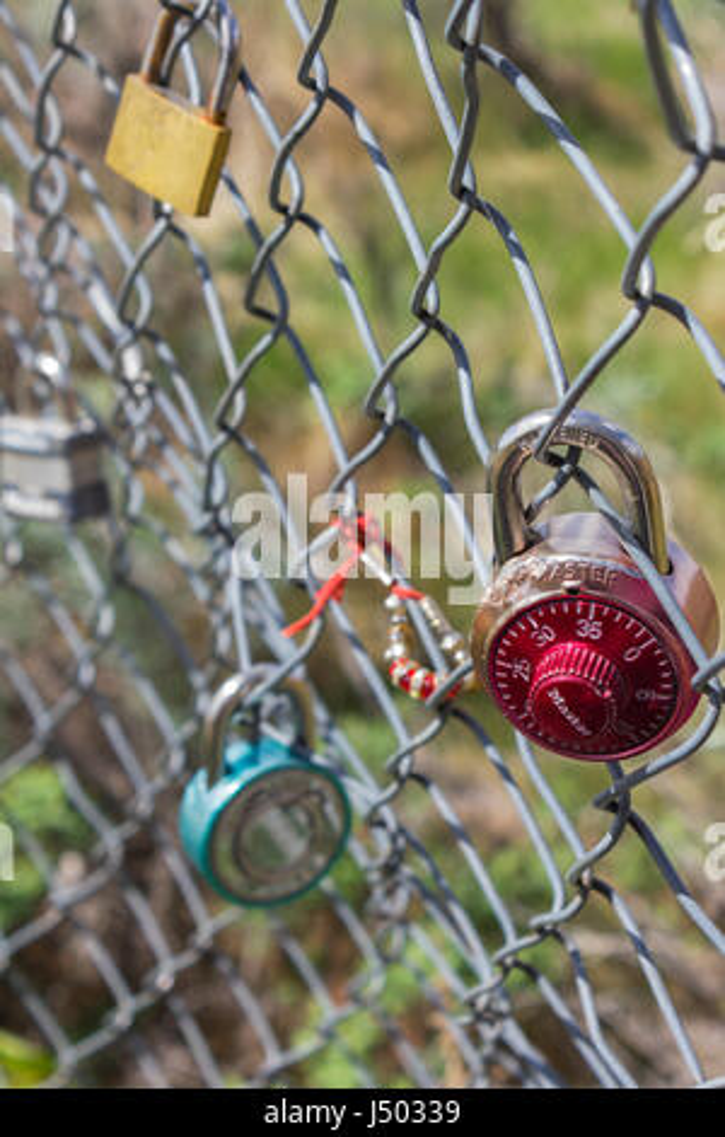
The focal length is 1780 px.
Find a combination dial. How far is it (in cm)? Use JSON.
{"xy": [586, 678], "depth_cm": 38.5}
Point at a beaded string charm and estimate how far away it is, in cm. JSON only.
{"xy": [404, 647], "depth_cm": 47.6}
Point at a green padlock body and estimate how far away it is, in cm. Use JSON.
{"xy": [238, 785], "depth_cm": 49.7}
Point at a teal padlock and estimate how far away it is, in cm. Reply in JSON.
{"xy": [262, 804], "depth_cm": 50.7}
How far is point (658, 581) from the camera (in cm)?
37.1
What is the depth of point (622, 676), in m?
0.384
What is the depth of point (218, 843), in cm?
50.7
